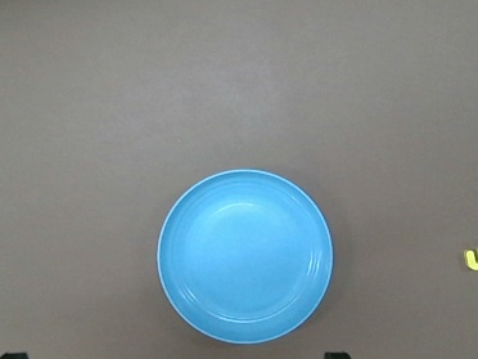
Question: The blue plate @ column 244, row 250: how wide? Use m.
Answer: 0.195m.

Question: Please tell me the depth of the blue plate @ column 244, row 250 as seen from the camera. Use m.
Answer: 0.576m.

